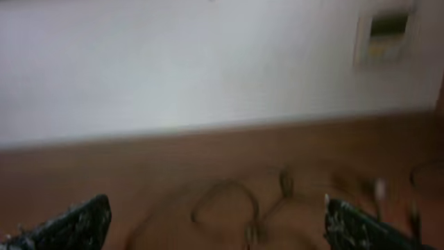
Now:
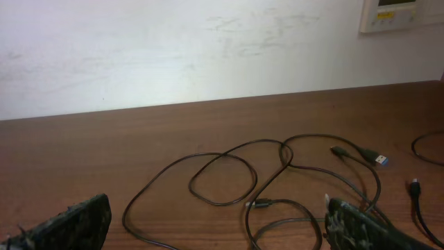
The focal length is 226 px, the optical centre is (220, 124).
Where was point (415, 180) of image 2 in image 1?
[414, 207]
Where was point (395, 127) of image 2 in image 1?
[393, 155]
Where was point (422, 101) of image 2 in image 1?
[417, 129]
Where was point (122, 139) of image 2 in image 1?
[124, 166]
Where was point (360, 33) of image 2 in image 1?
[354, 66]
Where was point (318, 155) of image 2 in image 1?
[318, 184]
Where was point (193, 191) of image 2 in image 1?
[195, 220]
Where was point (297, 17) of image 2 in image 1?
[294, 50]
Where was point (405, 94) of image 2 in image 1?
[400, 121]
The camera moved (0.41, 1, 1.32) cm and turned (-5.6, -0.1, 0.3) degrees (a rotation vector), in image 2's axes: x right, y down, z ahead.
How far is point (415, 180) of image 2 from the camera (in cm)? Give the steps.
In image 1: (414, 207)
Lens distortion: small
Without the rotation = (414, 207) rotated by (5.6, 0.1, -0.3) degrees = (409, 182)
Parallax in x = 409 − 415 = -6 px, too small to triangulate
Estimated depth ≈ 29.9 cm
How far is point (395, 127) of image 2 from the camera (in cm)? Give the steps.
In image 1: (393, 155)
Lens distortion: small
Without the rotation = (393, 155) rotated by (5.6, 0.1, -0.3) degrees = (392, 132)
Parallax in y = 132 − 127 = 5 px, too small to triangulate
Estimated depth ≈ 42.9 cm
